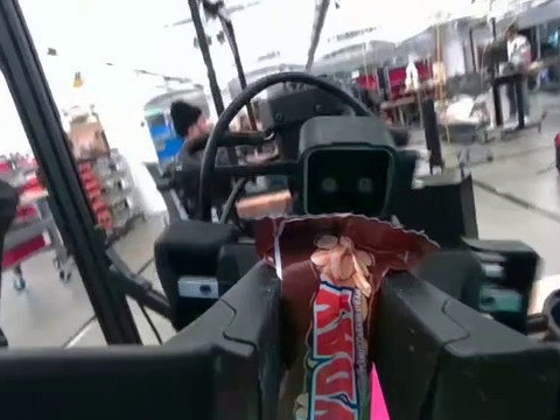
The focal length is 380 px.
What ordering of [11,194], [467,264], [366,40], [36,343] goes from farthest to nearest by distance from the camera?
[366,40]
[36,343]
[11,194]
[467,264]

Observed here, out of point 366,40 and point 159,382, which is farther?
point 366,40

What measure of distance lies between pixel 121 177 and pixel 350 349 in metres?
5.17

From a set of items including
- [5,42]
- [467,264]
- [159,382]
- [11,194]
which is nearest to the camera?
[159,382]

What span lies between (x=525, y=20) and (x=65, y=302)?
6072mm

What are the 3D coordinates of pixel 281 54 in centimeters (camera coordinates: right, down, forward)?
(2.2, -183.8, 443.7)

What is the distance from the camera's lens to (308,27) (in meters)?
4.41

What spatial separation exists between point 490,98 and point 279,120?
554.3 cm

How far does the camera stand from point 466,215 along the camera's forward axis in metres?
2.45

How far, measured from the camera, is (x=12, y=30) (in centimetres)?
44.0

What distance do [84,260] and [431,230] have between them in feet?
8.15

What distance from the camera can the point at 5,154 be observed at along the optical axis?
14.226ft

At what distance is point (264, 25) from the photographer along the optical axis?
4.33 metres

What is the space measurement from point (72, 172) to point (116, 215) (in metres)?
4.71

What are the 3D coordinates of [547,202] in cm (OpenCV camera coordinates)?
(225.9, -6.5, 314.3)

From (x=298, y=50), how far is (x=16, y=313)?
13.268 ft

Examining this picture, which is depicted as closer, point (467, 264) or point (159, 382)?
point (159, 382)

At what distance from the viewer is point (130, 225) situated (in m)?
4.94

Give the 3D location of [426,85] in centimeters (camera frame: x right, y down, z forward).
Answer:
(186.0, -157.9, 475.5)

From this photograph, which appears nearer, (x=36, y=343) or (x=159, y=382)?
(x=159, y=382)

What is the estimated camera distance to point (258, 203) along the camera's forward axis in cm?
193.4

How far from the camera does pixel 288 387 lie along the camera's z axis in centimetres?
8.5

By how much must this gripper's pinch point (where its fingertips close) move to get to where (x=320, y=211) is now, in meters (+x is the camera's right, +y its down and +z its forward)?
(0.010, -0.017, 0.091)

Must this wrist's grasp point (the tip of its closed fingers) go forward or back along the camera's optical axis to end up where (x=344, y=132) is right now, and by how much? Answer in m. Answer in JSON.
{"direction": "forward", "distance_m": 0.083}

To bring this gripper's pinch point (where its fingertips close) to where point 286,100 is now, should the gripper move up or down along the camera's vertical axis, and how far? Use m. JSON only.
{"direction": "up", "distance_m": 0.090}

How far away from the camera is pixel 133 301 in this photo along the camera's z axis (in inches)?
21.74

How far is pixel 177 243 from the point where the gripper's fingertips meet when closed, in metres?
0.10
